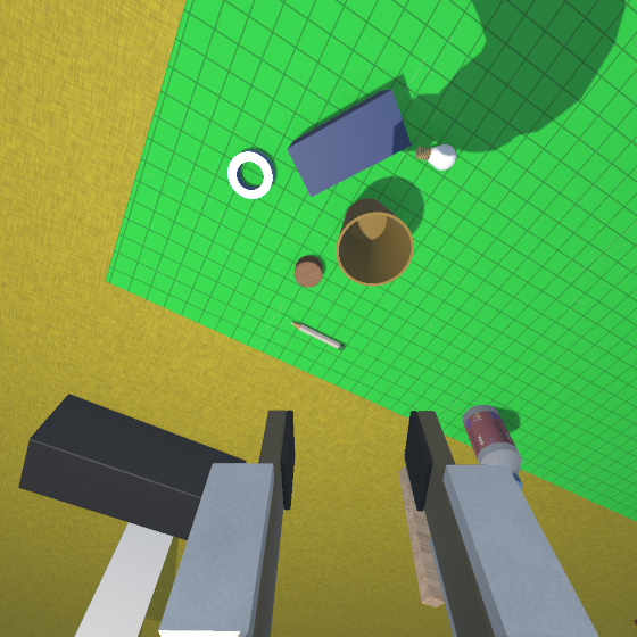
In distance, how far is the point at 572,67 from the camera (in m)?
0.400

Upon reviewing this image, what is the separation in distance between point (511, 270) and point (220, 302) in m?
0.410

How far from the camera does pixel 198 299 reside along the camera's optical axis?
0.556 m

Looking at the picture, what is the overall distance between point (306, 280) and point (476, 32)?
12.66 inches

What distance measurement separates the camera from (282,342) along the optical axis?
590mm

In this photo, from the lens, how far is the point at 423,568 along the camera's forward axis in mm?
1325

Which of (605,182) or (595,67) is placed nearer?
(595,67)

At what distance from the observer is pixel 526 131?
43.2 centimetres

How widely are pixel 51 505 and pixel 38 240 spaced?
1464 millimetres

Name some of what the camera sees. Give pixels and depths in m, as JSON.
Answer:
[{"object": "block", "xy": [349, 142], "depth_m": 0.370}, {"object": "cup", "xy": [373, 243], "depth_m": 0.487}, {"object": "bulb", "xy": [438, 156], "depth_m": 0.426}, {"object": "pencil", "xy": [319, 336], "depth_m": 0.571}, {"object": "bottle", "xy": [491, 439], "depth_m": 0.581}, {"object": "cylinder", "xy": [308, 271], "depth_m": 0.502}]

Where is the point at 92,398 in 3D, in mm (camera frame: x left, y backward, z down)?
(911, -1537, 324)

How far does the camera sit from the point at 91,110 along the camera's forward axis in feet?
3.309

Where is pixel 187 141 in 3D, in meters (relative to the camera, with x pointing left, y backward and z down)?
(0.155, -0.448, -0.208)

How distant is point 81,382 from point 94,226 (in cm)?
67.1

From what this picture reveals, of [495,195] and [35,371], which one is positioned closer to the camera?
[495,195]

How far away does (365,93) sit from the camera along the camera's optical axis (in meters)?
0.418

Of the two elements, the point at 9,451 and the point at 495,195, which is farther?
the point at 9,451

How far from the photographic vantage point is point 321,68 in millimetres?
407
